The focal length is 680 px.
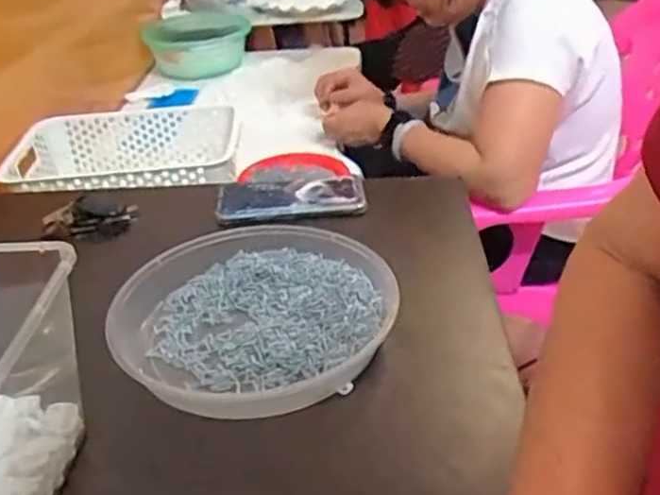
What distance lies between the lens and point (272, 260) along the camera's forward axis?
64.8cm

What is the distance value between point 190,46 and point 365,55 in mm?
434

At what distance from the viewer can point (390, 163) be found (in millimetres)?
1077

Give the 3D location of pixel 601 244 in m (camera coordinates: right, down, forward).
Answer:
(0.131, -0.002, 0.331)

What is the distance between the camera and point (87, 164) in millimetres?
1080

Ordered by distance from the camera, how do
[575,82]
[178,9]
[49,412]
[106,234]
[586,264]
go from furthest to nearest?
[178,9]
[575,82]
[106,234]
[49,412]
[586,264]

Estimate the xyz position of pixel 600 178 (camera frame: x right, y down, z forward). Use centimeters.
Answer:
(43.8, -11.2, 110.6)

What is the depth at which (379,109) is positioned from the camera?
1.137 meters

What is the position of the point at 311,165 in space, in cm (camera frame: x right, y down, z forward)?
(-3.0, -12.8, 106.5)

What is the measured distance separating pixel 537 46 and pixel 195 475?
77.4cm

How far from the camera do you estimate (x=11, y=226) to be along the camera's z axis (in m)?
0.750

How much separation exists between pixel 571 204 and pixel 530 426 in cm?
74.3

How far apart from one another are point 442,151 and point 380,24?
1771 mm

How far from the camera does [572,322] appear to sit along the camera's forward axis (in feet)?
1.053

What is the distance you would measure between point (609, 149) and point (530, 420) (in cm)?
88.2

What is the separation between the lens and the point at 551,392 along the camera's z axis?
1.002 feet

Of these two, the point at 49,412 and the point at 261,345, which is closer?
the point at 49,412

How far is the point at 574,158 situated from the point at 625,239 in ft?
2.610

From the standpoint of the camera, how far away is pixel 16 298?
69.3cm

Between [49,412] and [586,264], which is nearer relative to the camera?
[586,264]

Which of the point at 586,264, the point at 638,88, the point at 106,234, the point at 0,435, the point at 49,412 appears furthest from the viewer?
the point at 638,88

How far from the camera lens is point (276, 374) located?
53.4 cm

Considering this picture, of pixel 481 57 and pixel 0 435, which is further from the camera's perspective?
pixel 481 57
